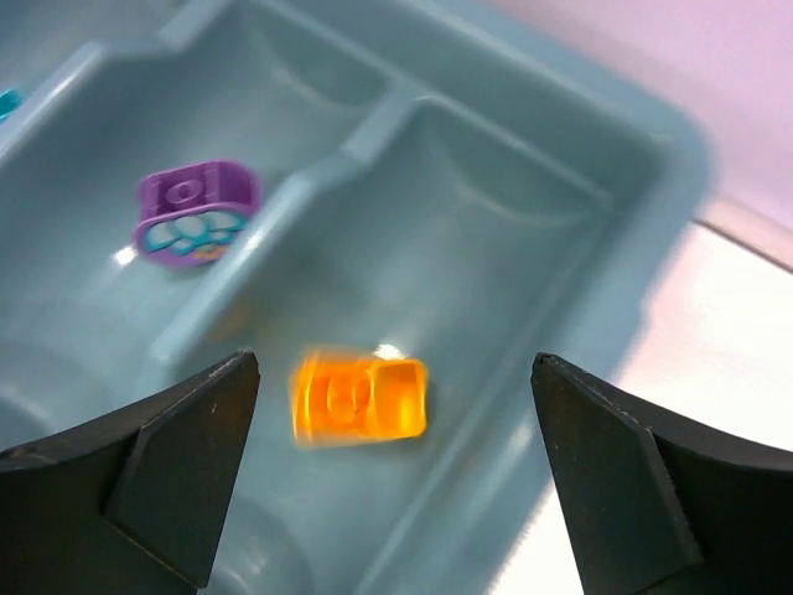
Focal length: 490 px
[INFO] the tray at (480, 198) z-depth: 26.6 centimeters.
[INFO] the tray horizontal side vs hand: Right.
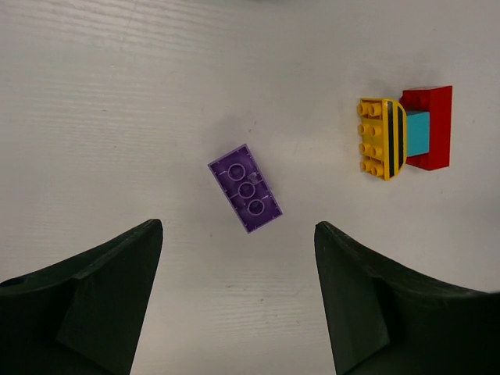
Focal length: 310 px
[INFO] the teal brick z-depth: 22.7 centimeters.
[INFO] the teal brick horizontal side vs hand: Right.
